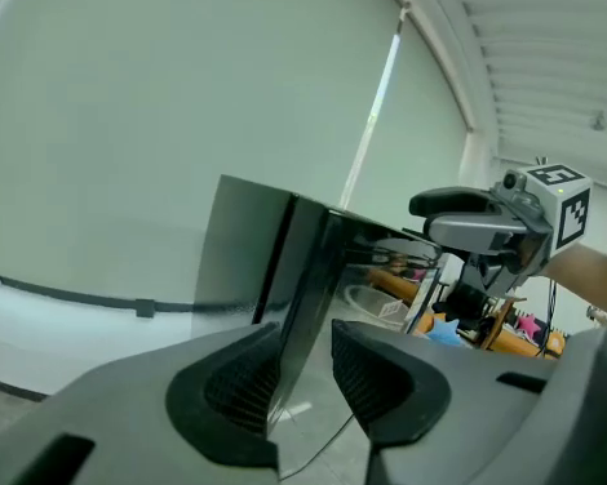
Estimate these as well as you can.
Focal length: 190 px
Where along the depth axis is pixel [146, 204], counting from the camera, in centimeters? 54.5 centimeters
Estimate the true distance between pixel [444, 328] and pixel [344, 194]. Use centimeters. 157.8 centimeters
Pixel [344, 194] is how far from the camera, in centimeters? 99.8 centimeters
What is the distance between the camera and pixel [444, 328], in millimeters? 1499 millimeters
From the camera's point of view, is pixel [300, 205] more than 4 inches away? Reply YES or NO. YES
